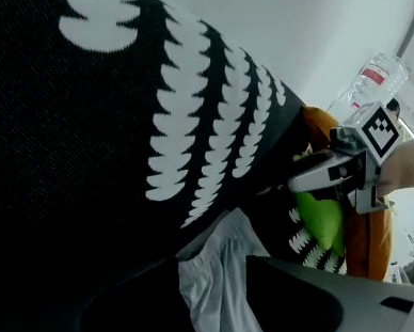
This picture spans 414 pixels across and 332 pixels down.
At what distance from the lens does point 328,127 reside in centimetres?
35.0

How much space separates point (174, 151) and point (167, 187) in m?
0.042

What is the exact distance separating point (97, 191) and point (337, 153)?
0.995 ft

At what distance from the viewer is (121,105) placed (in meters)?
0.099

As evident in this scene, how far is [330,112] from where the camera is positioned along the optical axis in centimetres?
84.6

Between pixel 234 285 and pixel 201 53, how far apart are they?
309 mm

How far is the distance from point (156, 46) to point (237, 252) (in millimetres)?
306

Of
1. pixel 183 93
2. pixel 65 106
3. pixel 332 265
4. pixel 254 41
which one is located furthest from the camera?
pixel 332 265

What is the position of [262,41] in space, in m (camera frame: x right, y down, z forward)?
(0.088, -0.203, 0.218)

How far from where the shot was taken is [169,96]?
0.396 ft

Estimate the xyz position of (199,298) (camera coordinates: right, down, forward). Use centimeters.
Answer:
(-1.2, 18.7, 18.7)

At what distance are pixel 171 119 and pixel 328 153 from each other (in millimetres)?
241

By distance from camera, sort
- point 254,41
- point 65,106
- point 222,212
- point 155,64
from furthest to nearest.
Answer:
point 222,212 > point 254,41 > point 155,64 > point 65,106

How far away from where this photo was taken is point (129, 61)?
0.088 metres

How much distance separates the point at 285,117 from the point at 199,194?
234 millimetres

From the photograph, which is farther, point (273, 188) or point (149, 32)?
point (273, 188)

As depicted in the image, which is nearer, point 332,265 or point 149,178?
point 149,178

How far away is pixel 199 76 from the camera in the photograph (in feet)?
0.429

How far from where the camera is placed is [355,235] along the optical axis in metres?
0.288

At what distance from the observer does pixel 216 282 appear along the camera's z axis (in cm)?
21.4

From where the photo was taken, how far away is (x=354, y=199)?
7.56 inches

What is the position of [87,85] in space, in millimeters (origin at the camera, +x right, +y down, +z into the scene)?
(-70, -49, 78)

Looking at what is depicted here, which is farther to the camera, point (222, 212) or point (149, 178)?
point (222, 212)
